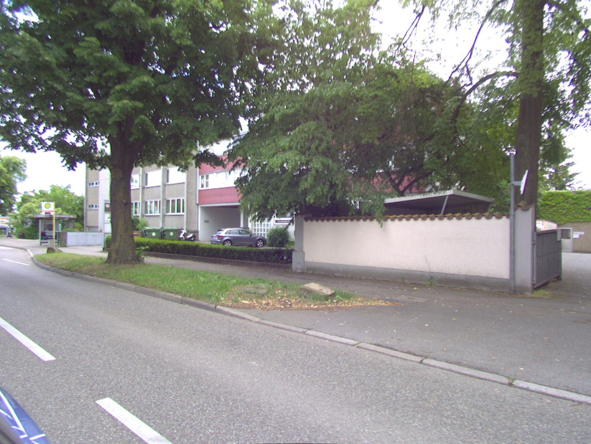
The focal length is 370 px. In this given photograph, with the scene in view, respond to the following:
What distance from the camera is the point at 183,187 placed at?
3806cm

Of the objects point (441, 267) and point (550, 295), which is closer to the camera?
point (550, 295)

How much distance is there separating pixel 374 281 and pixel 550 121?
6636mm

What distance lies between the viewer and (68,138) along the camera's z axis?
13735 millimetres

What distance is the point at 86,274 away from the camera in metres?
11.6

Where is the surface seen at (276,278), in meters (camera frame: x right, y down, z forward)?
(-0.54, 1.60, 10.72)

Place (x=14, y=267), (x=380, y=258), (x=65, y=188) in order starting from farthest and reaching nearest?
(x=65, y=188), (x=14, y=267), (x=380, y=258)

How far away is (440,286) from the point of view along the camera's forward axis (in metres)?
8.99

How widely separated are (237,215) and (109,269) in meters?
30.0

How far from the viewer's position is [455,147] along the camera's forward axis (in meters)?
13.0

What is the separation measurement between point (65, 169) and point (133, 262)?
4914 millimetres

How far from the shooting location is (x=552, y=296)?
24.4ft

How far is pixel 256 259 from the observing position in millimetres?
14088

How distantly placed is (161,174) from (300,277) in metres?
33.7

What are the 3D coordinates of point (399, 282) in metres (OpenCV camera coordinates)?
(2.70, 1.53, 9.53)

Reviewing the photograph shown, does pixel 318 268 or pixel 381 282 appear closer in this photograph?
pixel 381 282

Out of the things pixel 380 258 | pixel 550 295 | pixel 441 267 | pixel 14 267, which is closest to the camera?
pixel 550 295

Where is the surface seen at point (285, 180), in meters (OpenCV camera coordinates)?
(-0.27, -1.11, 10.21)

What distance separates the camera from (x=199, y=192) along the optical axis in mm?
37365

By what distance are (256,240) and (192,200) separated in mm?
12873

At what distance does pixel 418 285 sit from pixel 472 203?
5505mm

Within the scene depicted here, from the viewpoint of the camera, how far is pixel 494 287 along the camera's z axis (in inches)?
330

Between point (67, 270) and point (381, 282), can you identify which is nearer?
point (381, 282)
